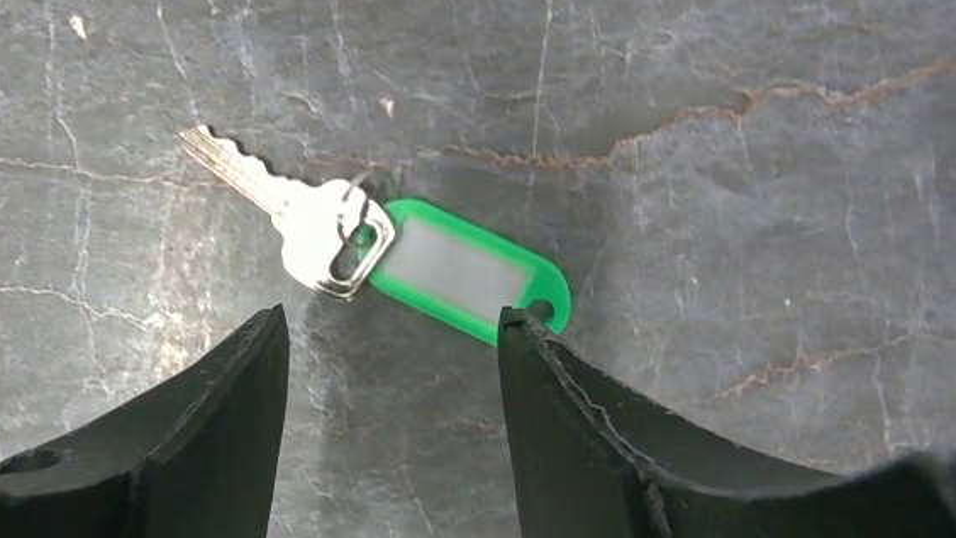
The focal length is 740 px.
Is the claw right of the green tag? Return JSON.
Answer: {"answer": false}
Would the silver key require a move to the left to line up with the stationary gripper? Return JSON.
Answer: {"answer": false}
